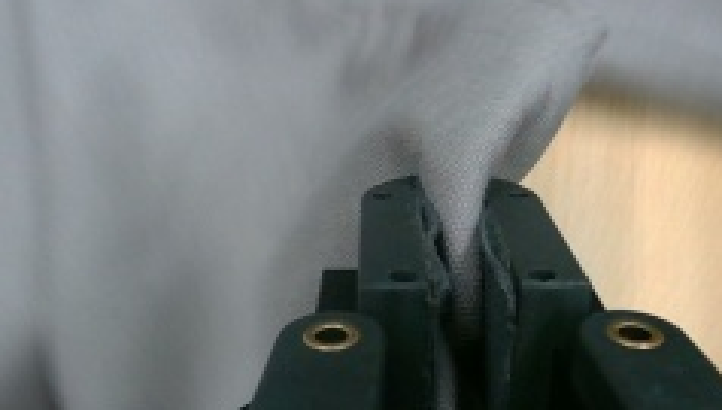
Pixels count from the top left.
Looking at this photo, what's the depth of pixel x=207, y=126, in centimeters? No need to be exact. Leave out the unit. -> 20
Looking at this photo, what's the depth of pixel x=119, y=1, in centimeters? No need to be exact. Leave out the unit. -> 21
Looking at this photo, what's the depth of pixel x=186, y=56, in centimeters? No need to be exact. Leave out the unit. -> 20
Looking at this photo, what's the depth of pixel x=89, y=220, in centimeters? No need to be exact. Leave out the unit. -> 18
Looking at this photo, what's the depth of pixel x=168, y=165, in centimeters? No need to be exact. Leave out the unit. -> 19
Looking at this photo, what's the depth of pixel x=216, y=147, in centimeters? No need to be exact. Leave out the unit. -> 20
